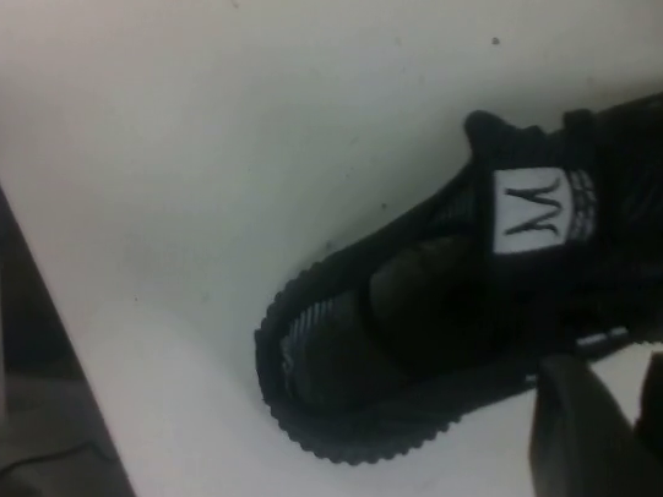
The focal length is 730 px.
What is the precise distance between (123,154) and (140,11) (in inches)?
3.13

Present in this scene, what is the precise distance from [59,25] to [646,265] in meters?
0.31

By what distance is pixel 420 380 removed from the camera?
0.30 m

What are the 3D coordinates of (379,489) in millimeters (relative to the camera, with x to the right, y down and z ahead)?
(20, 100, 303)

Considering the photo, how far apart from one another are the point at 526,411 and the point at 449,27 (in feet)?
0.61

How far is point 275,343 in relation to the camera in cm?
31.7

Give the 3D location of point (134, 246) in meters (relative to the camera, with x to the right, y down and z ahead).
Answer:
(-0.093, -0.001, 0.349)

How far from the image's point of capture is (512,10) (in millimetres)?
361

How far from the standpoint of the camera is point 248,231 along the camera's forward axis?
13.54 inches

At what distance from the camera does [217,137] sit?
0.36 m

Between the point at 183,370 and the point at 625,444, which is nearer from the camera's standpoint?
the point at 625,444

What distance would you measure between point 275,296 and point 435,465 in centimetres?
10.1

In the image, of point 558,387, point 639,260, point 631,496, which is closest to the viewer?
point 631,496

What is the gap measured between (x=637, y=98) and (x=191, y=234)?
21.0 centimetres

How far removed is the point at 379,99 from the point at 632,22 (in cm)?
12.2

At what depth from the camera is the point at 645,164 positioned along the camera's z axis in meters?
0.30

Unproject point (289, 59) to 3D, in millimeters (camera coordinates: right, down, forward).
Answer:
(-21, -93, 368)

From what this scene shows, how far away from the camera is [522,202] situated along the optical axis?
299 millimetres

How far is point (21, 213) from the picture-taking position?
36.2 centimetres

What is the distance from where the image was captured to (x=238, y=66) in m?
0.37

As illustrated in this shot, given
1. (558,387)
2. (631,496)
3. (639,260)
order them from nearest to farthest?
(631,496)
(558,387)
(639,260)

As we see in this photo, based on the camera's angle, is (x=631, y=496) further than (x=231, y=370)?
No

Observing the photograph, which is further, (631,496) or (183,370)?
(183,370)
